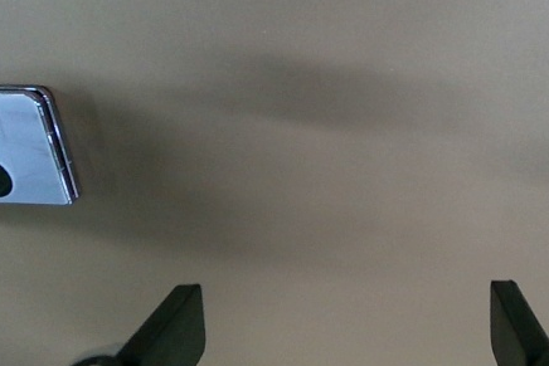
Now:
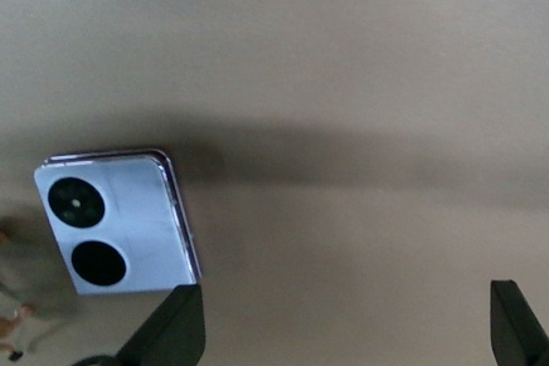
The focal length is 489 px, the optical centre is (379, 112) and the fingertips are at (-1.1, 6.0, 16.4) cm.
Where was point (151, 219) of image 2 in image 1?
[30, 145]
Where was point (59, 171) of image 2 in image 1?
out of view
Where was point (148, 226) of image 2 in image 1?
[28, 151]
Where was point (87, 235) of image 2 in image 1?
out of view
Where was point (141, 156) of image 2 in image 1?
[20, 93]
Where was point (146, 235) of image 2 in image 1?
[27, 158]
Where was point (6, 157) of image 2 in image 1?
out of view
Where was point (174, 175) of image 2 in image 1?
[52, 109]
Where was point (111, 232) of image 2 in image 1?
out of view
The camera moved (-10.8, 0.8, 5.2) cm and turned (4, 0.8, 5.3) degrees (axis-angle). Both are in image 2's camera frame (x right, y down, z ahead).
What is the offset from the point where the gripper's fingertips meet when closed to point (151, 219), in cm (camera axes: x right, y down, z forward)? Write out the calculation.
Match in image 1: (30, 145)
Lens distortion: small
Without the rotation = (30, 145) rotated by (-4, -0.8, -5.3) degrees = (22, 213)
Disparity in x = 22 - 151 = -129 px
Pixels from centre = 22 - 379 = -357 px
Depth = (focal length * move right - pixels from centre * move ahead) / disparity = (489 * (-10.8) - (-357) * 5.2) / (-129) = (-5281.2 - (-1856.4)) / (-129) = -3424.8 / (-129) = 26.5 cm
Right of the camera = (x - centre x) * depth / focal length = (151 - 379) * 26.5 / 489 = -12.4 cm
Down from the camera = (y - centre y) * depth / focal length = (219 - 112) * 26.5 / 489 = 5.8 cm
Offset = (right, down, depth) - fingertips = (-12.4, 5.8, 26.5) - (-1.1, 6.0, 16.4) = (-11.3, -0.2, 10.1) cm
Would the fingertips close on that exact spot? no
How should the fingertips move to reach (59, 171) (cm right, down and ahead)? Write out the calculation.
Match in image 1: out of view, so can't triangulate
Depth: about 25.3 cm
Right of the camera: about -16.8 cm
Down from the camera: about 3.1 cm
Offset = (right, down, depth) - fingertips = (-16.8, 3.1, 25.3) - (-1.1, 6.0, 16.4) = (-15.7, -2.9, 8.9) cm
Would the fingertips close on that exact spot? no
